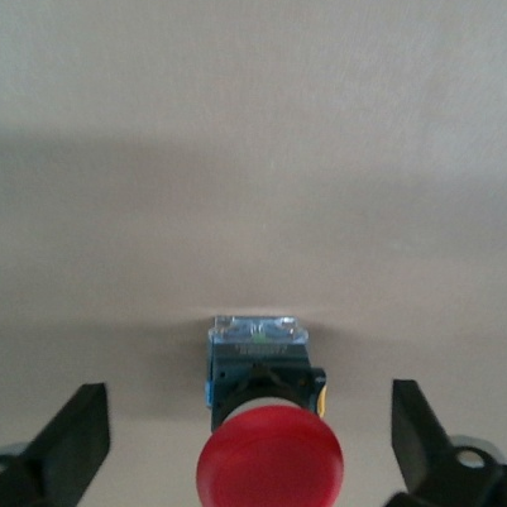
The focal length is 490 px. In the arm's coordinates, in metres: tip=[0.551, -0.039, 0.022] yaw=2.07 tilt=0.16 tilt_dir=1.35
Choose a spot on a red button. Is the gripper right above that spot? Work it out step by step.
Red button: pixel (268, 462)
Spot straight below the gripper: (252, 394)
Gap right in the image ≈ 0.002 m
Gap up in the image ≈ 0.007 m (as if seen from straight overhead; perspective puts the point's pixel below the landing spot)
Image right, in the arm's axes = (cos(yaw), sin(yaw)) = (cos(2.07), sin(2.07)) = (-0.479, 0.878)
Image up, in the arm's axes = (-sin(yaw), cos(yaw)) = (-0.878, -0.479)
Move = gap right · image right + gap up · image up = 0.002 · (-0.479, 0.878) + 0.007 · (-0.878, -0.479) = (-0.007, -0.002) m
New position = tip + move = (0.551, -0.039) + (-0.007, -0.002) = (0.544, -0.041) m
Distance to move = √((-0.007)² + (-0.002)²) = 0.007 m
Lined up (within 0.02 m)? 0.007 < 0.02, so yes
